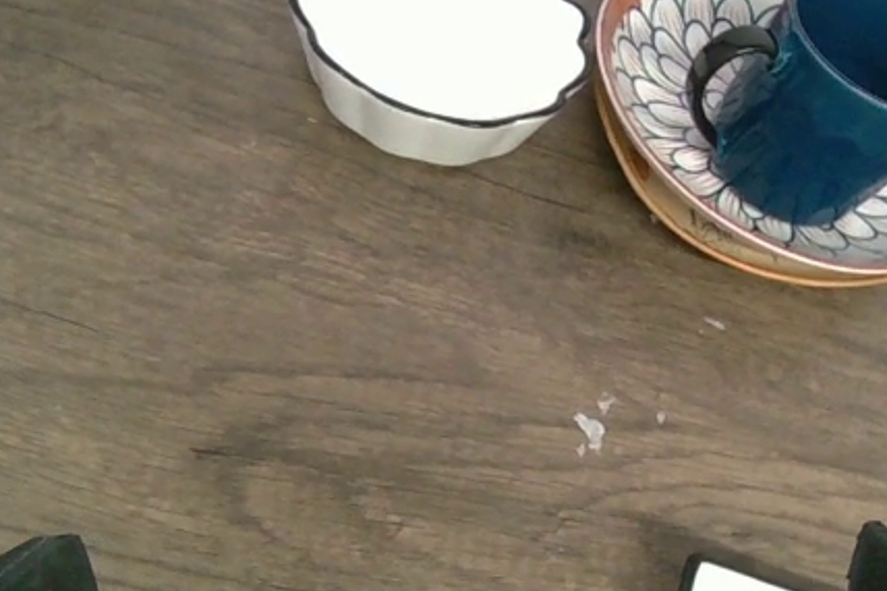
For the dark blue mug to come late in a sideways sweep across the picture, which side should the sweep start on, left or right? Left.
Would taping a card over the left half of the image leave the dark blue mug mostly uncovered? Yes.
